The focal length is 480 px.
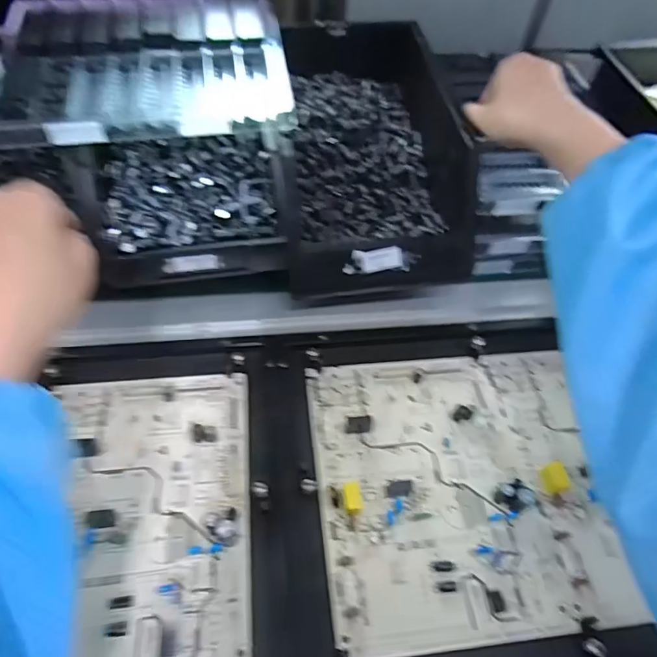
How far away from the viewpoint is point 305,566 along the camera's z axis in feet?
0.991

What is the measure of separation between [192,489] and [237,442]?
44mm

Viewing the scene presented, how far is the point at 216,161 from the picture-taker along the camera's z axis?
418 mm

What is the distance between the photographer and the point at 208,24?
1.301 ft

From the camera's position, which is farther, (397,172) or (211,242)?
(397,172)

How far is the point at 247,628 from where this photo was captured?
28.4 centimetres

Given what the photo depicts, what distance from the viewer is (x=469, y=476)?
1.139 feet

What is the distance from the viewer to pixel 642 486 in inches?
9.16

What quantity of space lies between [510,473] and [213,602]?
217mm

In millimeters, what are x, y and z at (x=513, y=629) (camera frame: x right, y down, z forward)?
(111, 181, 290)

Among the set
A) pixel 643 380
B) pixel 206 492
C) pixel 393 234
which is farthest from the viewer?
pixel 393 234

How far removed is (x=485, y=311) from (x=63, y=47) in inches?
15.93

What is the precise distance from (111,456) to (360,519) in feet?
0.590

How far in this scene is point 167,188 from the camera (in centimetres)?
40.6

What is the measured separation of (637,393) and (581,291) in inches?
2.43

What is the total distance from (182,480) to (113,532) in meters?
0.051

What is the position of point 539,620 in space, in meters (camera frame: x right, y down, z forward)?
(0.128, 0.177, 0.293)

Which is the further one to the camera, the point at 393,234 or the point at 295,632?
the point at 393,234

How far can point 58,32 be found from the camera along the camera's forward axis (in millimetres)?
380

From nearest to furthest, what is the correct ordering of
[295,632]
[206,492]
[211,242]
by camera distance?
1. [295,632]
2. [206,492]
3. [211,242]

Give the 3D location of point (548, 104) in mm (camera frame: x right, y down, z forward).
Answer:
(153, -156, 335)

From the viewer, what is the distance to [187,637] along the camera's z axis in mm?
279

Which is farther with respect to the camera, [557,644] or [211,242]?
[211,242]
